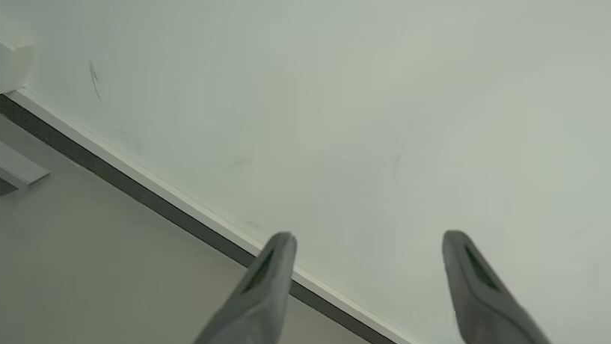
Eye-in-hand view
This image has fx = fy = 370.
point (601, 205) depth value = 53 cm.
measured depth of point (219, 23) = 57 cm.
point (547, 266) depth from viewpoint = 60 cm.
